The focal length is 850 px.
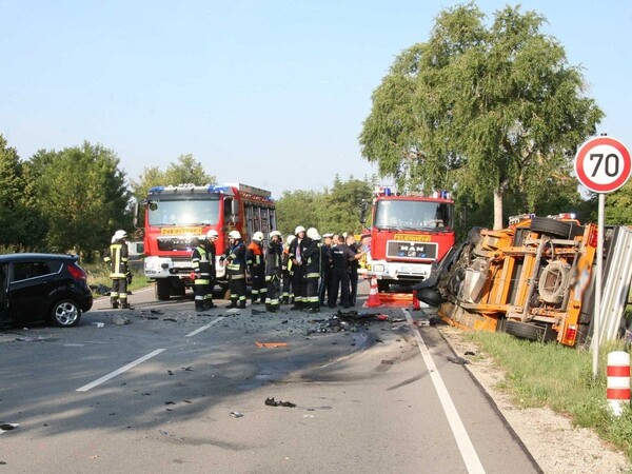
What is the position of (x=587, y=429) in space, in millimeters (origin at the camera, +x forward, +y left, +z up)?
(7521, -2375, -1685)

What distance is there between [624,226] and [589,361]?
10.3 feet

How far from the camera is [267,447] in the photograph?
6709mm

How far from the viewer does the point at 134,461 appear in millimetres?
6164

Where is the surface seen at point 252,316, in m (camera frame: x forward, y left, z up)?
(17.90, 1.35, -1.68)

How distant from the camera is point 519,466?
247 inches

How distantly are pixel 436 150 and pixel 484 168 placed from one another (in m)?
3.40

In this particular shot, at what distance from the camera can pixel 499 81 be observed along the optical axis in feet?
117

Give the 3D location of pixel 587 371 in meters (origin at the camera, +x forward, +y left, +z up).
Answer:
(9.69, -3.06, -1.52)

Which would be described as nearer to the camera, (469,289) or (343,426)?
(343,426)

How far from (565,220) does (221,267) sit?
10586mm

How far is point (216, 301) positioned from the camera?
22.6 meters

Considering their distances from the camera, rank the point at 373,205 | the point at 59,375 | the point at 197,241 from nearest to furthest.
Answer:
1. the point at 59,375
2. the point at 197,241
3. the point at 373,205

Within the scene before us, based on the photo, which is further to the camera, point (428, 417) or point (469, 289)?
point (469, 289)

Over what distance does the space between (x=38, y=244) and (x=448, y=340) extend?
50.2 m

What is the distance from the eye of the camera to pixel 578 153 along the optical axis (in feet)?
31.5

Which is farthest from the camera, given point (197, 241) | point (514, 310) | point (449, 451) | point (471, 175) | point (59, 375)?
point (471, 175)

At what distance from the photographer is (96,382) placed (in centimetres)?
958

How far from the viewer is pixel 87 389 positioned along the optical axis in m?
9.17

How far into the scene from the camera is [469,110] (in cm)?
3663

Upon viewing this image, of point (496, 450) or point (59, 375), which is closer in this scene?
point (496, 450)

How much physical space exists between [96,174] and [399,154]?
35422 millimetres

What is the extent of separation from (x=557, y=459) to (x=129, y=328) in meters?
10.6
